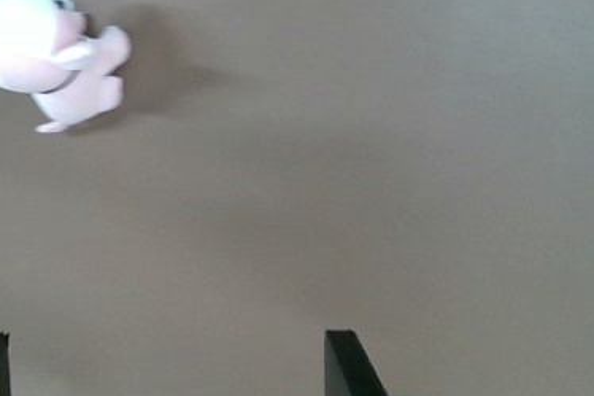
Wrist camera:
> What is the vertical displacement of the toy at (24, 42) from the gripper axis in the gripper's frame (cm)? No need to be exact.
9 cm up.
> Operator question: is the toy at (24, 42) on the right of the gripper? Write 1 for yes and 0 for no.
0
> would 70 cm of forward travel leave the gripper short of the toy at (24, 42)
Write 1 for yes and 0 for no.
0
